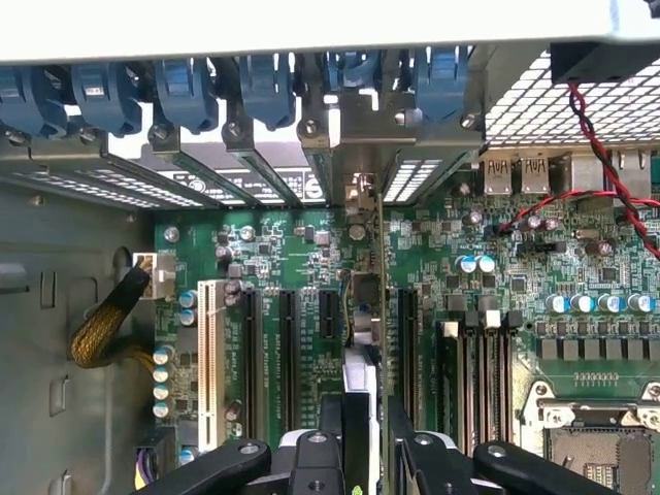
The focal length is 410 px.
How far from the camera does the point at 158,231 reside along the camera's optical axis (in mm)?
222

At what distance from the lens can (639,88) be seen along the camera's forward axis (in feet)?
0.392

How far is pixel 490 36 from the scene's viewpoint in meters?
0.064

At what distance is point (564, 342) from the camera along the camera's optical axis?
0.666 ft

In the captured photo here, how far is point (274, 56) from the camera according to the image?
93mm

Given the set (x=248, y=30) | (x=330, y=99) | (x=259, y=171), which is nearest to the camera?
(x=248, y=30)

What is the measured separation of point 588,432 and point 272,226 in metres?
0.193

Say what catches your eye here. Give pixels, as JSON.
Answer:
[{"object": "gpu", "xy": [360, 360]}]

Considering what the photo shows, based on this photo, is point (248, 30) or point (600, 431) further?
point (600, 431)

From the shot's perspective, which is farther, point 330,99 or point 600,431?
point 600,431

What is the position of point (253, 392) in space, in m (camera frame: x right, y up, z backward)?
(-0.040, -0.074, -0.214)

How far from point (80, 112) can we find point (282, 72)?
0.191ft

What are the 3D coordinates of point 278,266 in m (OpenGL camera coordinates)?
(-0.027, -0.008, -0.217)

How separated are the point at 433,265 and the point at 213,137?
13.8 centimetres

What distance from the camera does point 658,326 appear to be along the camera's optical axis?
20.4 cm

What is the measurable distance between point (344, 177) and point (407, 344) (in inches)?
3.98

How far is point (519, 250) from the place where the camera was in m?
0.209

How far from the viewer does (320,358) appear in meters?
0.215
